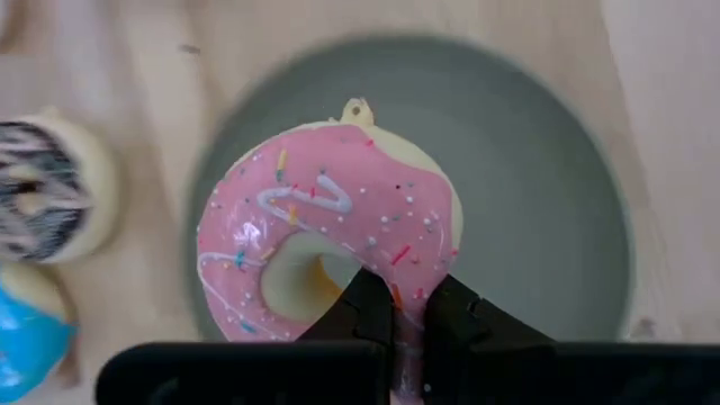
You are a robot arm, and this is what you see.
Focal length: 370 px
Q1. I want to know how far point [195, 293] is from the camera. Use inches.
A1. Approximately 8.1 inches

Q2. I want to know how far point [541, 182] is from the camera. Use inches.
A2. Approximately 6.5 inches

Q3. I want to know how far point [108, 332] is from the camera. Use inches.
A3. Approximately 8.7 inches

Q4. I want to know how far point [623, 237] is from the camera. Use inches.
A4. Approximately 6.3 inches

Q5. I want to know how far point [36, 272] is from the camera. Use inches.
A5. Approximately 8.9 inches

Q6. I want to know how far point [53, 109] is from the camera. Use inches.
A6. Approximately 8.5 inches

